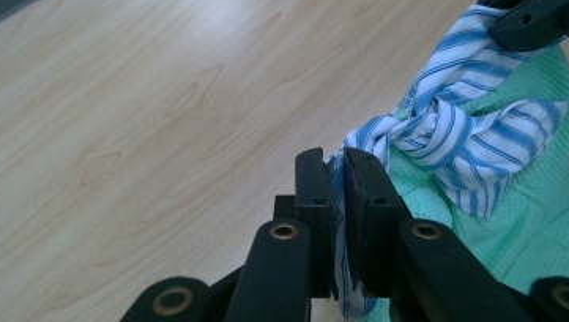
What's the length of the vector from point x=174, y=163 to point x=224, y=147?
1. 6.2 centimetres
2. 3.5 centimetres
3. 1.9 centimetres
2. 3.5 centimetres
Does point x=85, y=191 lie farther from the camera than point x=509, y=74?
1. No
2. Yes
2. Yes
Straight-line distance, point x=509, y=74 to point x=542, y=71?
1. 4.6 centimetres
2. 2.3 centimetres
2. 2.3 centimetres
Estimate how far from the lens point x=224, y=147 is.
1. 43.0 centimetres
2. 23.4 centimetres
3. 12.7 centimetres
2. 23.4 centimetres
